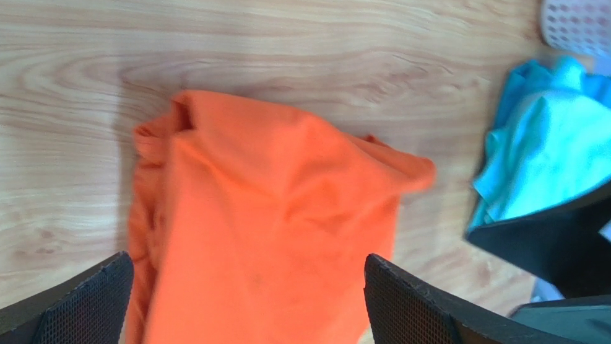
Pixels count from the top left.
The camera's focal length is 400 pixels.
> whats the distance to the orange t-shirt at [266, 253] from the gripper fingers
Around 15.0 cm.
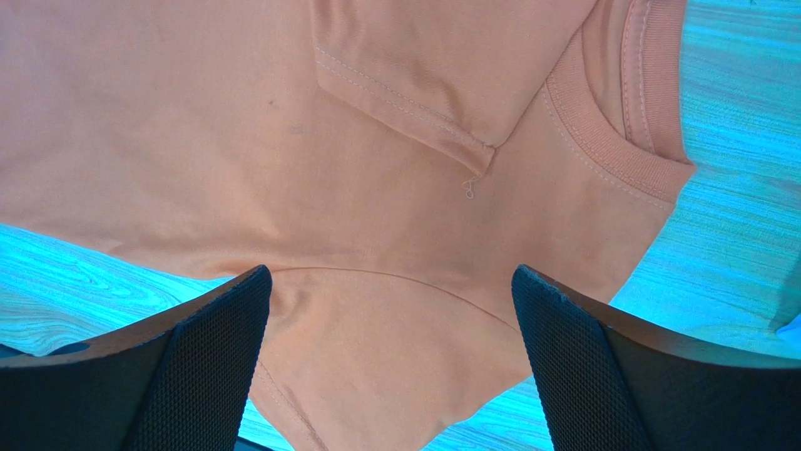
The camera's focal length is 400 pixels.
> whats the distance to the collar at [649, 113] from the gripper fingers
Around 16.3 cm.
